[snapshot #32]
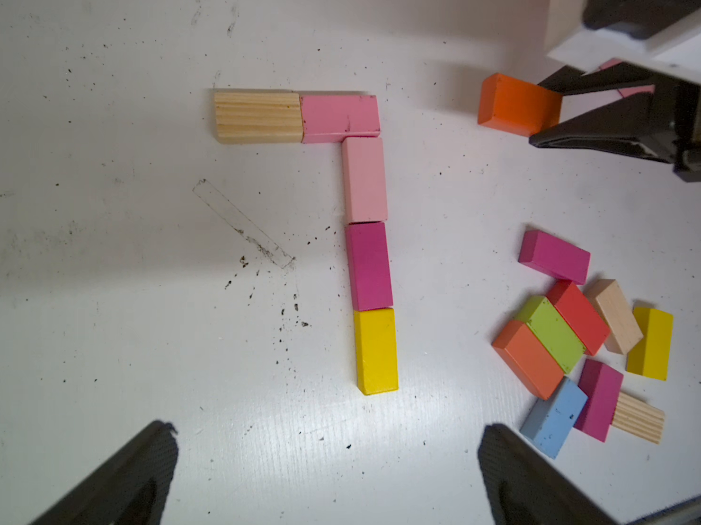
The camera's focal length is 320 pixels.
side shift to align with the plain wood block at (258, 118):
2 in left
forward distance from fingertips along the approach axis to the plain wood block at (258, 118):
7 in
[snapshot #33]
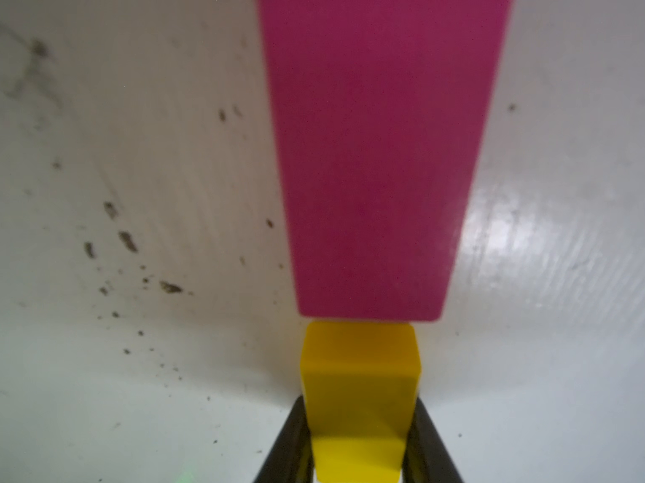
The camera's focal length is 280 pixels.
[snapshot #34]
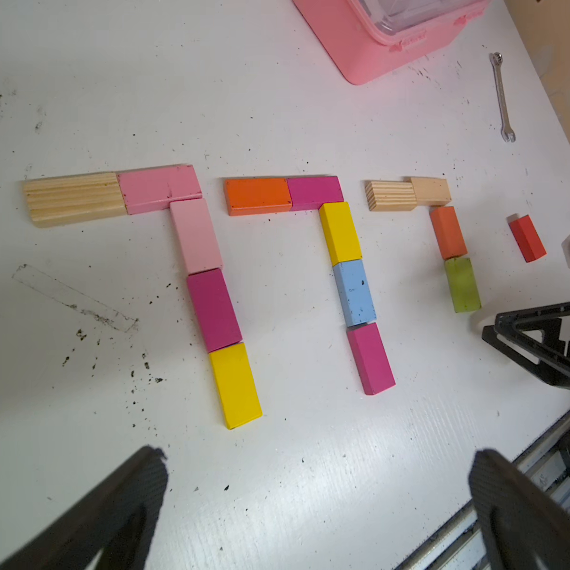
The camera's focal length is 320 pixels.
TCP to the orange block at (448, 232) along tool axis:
12 in
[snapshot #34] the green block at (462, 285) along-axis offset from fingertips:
11 in
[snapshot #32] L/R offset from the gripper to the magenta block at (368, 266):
1 in right
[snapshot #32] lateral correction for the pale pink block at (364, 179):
right
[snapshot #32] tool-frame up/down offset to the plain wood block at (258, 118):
3 in up
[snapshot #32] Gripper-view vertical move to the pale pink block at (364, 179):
up
